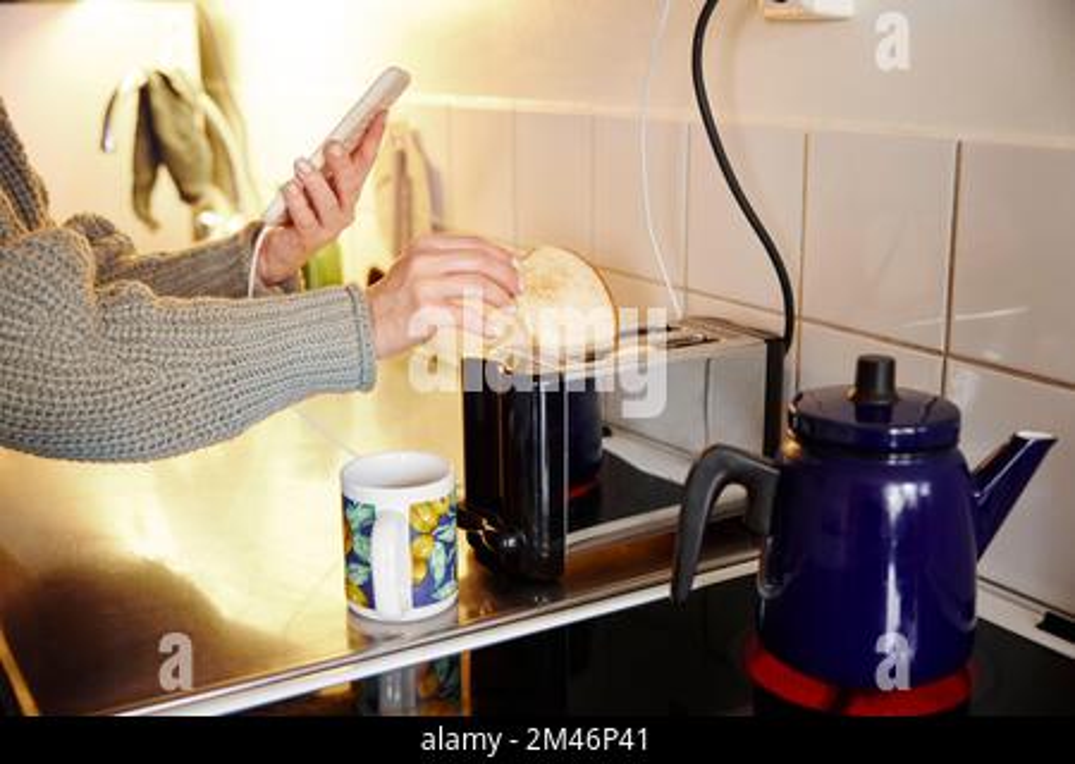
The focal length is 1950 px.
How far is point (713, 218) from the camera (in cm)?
148.2
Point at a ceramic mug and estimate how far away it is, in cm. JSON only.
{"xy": [400, 535], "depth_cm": 123.0}
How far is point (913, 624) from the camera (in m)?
1.12
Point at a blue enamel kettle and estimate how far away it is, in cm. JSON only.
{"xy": [863, 533], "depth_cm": 110.9}
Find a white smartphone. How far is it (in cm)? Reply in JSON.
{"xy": [349, 127], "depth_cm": 147.5}
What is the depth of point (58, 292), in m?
1.21
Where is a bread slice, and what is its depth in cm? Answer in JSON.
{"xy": [545, 313], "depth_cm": 137.1}
